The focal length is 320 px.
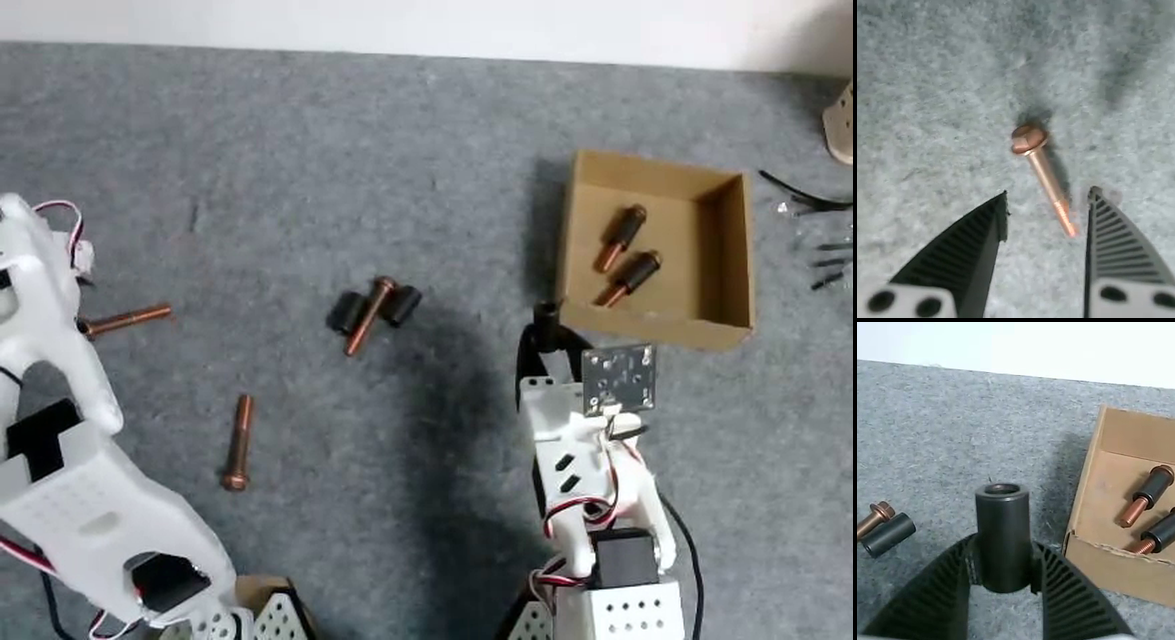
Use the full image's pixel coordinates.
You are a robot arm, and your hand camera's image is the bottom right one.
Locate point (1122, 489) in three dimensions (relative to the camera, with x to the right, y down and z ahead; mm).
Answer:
(93, 7, 280)

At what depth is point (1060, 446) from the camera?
0.33m

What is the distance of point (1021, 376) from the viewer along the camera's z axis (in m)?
0.44

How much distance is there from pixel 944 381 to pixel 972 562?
35.5 cm

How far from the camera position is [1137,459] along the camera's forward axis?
0.31 meters

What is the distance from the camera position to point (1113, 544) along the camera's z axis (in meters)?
0.24

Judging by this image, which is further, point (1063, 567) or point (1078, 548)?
point (1078, 548)

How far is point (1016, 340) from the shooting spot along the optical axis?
16.24 inches

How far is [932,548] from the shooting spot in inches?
9.19

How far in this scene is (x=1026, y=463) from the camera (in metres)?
0.31

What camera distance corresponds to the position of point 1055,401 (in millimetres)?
392

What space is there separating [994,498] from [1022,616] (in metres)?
0.12

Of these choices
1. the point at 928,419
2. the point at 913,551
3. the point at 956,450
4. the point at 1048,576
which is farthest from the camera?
the point at 928,419

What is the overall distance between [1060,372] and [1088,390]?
0.05 meters

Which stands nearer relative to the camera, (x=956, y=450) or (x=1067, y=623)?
(x=1067, y=623)

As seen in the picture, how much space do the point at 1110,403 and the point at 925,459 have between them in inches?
8.95

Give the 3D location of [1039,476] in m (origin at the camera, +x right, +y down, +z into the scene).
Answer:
(0.021, -0.004, 0.292)
